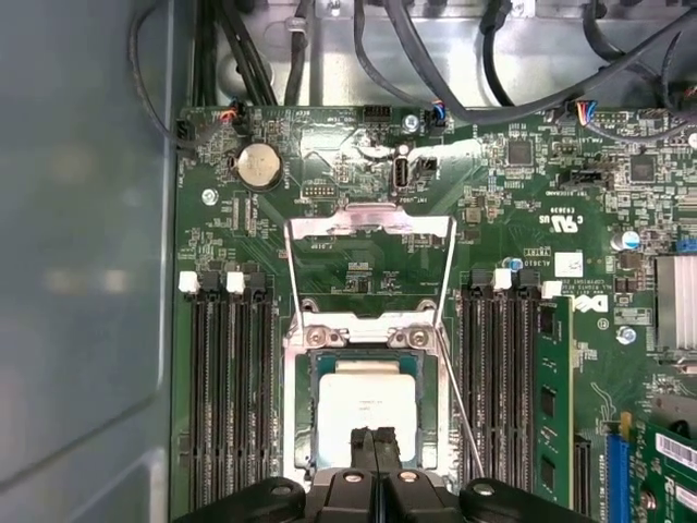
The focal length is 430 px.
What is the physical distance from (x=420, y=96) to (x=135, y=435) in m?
0.202

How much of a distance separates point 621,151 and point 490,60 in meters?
0.076

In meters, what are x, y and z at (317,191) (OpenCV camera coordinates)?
(-0.014, -0.035, 0.203)

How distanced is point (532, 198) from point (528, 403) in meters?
0.094

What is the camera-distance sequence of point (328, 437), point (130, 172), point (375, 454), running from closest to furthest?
point (375, 454), point (130, 172), point (328, 437)

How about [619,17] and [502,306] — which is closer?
[502,306]

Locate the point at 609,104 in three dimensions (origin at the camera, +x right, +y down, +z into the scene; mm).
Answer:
(132, -81, 215)

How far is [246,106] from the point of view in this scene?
203mm

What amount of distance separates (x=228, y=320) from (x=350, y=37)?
0.506 feet

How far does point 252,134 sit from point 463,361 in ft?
0.473

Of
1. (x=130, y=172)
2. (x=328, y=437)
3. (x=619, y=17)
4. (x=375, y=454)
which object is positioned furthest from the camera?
(x=619, y=17)

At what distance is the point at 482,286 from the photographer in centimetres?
18.5

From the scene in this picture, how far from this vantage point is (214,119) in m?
0.205

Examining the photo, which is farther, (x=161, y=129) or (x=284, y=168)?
(x=284, y=168)

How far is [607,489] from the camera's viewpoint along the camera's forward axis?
196 millimetres

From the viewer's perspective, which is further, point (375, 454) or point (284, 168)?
point (284, 168)

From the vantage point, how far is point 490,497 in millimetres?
98

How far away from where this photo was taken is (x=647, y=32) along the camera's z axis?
0.220 metres

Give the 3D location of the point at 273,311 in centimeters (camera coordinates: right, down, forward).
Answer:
(-3.4, 2.1, 20.1)

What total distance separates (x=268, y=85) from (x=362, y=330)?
13.0cm

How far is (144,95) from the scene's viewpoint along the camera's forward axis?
168mm

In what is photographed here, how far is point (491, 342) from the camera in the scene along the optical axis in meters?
0.196

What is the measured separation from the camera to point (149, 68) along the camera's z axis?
181mm
